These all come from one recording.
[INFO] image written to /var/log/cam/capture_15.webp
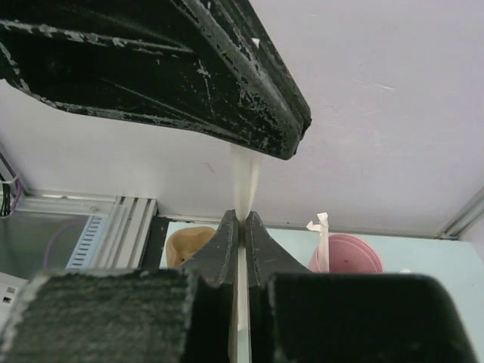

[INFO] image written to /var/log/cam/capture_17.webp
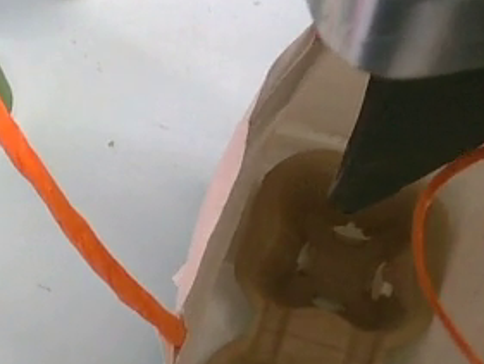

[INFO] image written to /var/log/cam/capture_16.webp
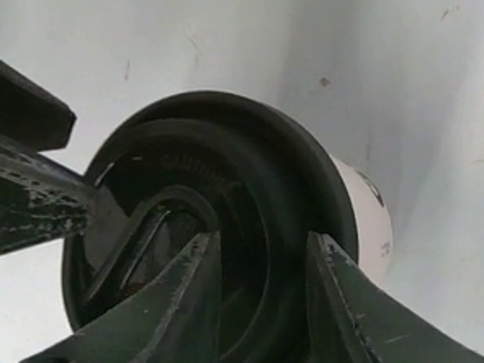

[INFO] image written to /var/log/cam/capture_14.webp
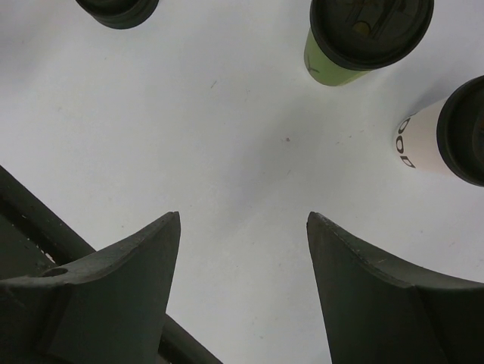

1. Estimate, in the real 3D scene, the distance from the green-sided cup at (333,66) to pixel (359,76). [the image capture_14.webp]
4 cm
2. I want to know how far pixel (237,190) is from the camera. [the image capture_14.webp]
34 cm
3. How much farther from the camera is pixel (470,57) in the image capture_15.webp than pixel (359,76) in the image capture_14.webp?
17 cm
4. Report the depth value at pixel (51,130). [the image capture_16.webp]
17 cm
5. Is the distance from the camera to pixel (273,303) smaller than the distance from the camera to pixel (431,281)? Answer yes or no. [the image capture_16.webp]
yes
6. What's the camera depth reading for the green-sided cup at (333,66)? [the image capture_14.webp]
25 cm
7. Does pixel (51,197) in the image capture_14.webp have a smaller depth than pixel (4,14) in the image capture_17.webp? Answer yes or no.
yes
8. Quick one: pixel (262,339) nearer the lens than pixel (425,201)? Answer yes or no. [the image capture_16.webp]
yes
